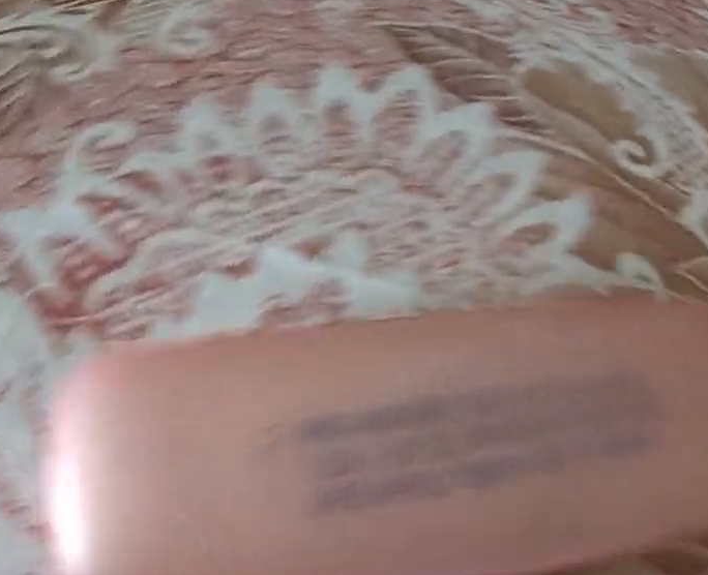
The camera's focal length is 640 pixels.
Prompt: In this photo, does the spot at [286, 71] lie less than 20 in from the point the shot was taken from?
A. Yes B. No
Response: A.

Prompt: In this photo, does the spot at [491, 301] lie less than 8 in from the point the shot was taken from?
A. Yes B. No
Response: A.

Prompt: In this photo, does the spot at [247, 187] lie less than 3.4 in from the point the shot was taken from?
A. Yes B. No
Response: B.

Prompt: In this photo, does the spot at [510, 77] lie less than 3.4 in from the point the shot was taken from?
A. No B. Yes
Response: A.

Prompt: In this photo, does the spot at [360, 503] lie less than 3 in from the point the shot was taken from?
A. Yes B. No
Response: B.

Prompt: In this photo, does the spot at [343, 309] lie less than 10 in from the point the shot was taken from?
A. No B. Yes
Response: B.

